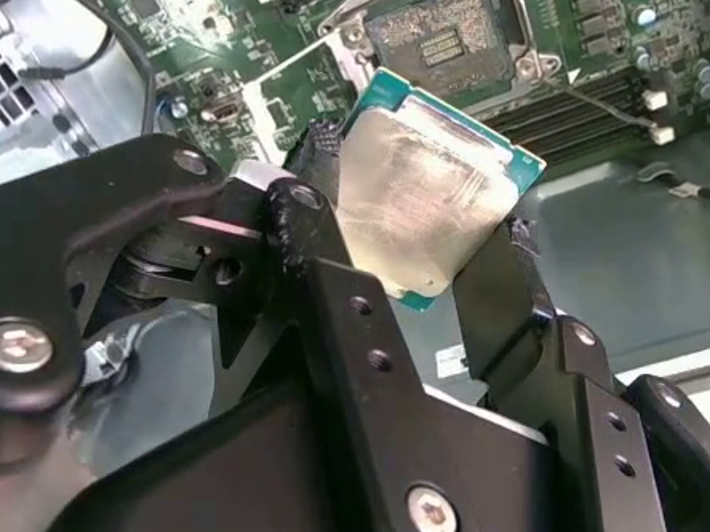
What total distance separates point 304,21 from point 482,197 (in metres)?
0.189

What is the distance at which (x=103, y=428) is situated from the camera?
1.113 ft

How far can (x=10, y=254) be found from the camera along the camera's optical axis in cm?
7.1

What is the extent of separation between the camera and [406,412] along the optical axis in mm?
74

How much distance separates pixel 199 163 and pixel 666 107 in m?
0.267

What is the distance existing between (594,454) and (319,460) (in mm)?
39

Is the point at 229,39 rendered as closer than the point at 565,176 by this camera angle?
Yes

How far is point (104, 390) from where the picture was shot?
34.3 centimetres

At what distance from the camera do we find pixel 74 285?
0.082m

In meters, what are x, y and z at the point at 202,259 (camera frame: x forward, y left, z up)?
(0.106, 0.025, 0.001)

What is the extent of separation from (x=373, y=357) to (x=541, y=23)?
259 millimetres

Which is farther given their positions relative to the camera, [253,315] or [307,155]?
[307,155]

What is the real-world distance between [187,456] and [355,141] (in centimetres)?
8.9

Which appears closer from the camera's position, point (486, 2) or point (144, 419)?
point (486, 2)

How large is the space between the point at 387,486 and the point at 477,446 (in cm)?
2.5

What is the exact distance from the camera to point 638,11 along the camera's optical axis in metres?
0.282

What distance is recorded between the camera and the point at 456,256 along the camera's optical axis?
0.508 ft

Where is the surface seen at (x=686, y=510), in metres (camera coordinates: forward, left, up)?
(0.098, -0.052, -0.038)

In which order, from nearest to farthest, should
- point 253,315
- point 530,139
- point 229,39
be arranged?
1. point 253,315
2. point 229,39
3. point 530,139

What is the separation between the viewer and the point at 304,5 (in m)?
0.289

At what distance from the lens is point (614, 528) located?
2.91 inches

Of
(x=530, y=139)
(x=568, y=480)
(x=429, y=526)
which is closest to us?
(x=429, y=526)

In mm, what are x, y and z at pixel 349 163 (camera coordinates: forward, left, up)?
(141, 1, 23)
